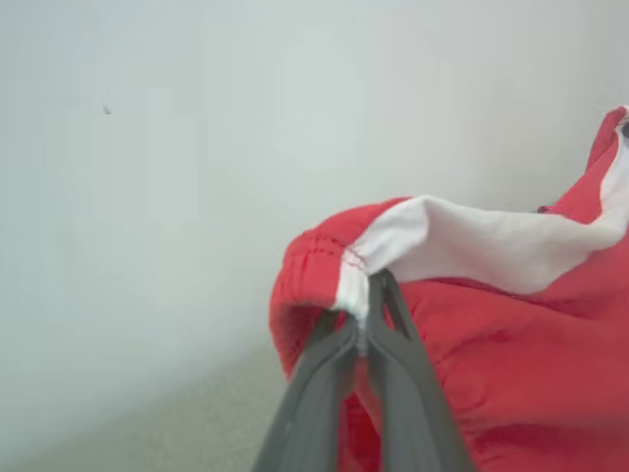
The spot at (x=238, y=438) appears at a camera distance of 31.7 centimeters.
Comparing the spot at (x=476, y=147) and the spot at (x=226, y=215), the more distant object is the spot at (x=476, y=147).
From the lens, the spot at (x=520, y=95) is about 71.1 centimeters away.
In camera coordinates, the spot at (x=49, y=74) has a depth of 41.8 centimeters.
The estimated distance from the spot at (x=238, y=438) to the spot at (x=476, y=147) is 62.6 centimeters.
